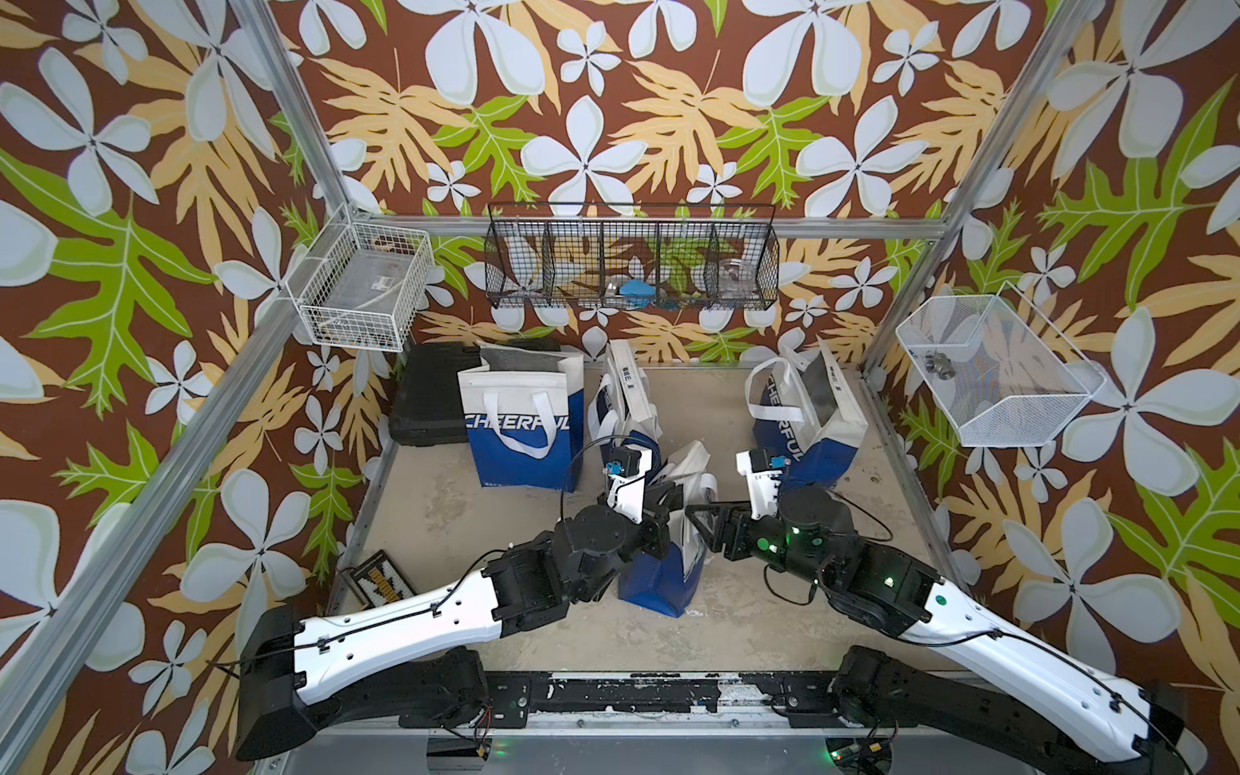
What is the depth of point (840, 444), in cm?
85.7
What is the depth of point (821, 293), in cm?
110.4
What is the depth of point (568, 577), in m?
0.503
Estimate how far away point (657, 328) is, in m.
1.180
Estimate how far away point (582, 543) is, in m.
0.475
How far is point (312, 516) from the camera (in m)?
0.847
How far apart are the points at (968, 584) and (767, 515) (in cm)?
61.7
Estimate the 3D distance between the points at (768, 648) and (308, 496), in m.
0.851
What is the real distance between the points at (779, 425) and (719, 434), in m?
0.195
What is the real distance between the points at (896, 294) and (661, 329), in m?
0.549
